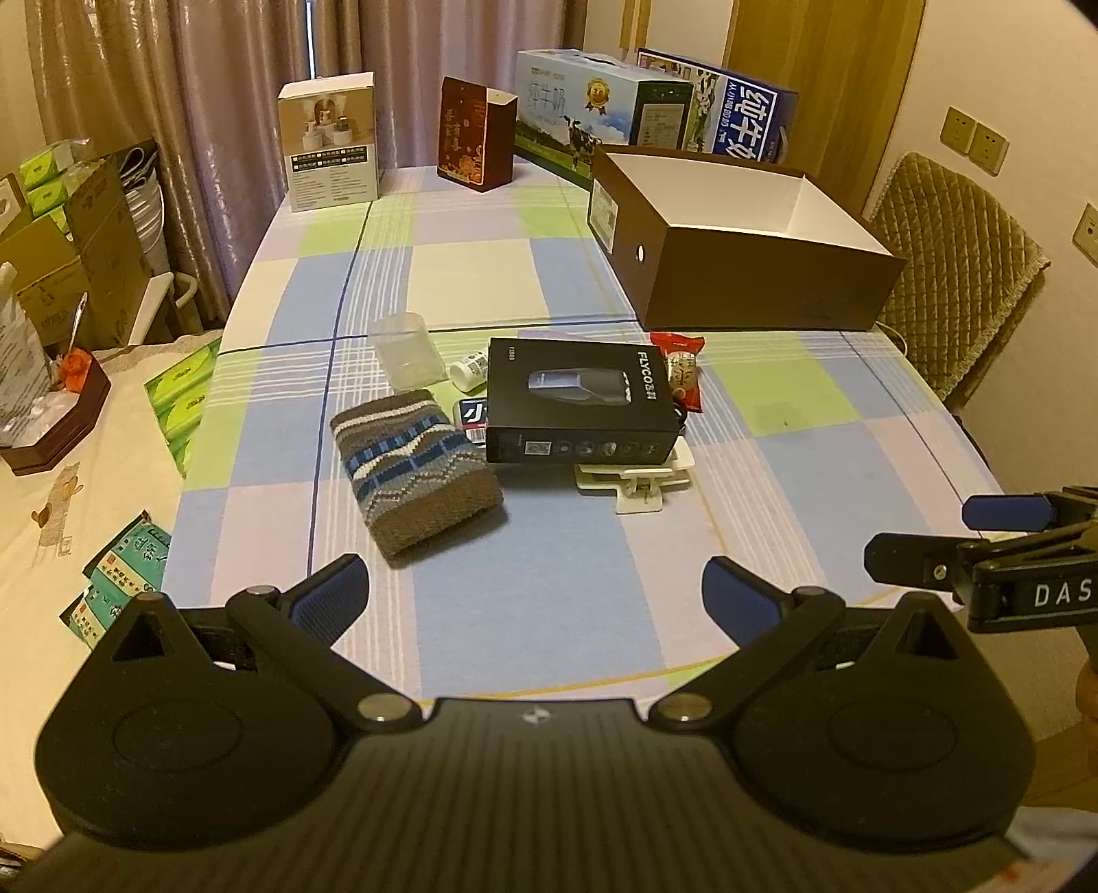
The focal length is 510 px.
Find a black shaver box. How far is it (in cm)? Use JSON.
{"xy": [562, 401], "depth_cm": 33.3}
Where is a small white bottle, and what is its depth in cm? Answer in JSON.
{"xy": [471, 370], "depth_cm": 42.4}
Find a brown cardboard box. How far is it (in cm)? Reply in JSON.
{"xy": [707, 240], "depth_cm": 43.5}
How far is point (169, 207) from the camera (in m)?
1.221
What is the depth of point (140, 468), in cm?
65.7
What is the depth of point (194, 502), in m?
0.339
